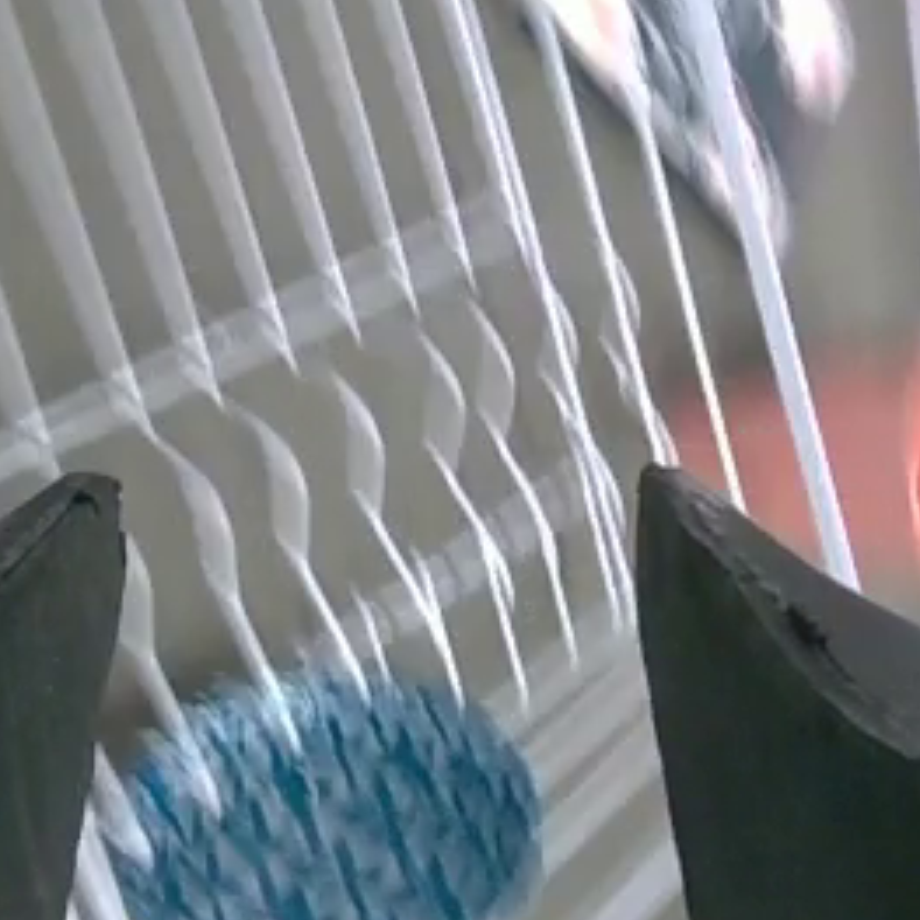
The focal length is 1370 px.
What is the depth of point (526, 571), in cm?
55.2
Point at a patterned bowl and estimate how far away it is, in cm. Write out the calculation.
Position in the image: (327, 862)
Endpoints: (118, 871), (537, 849)
Span in the image = √((537 − 118)² + (871 − 849)²) = 420 px
Actual span ≈ 11.8 cm
Distance from the camera = focal length × actual span ÷ span in the image = 1370 × 11.8 ÷ 420 = 38.5 cm
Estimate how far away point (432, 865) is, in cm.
37.8
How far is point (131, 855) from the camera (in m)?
0.389
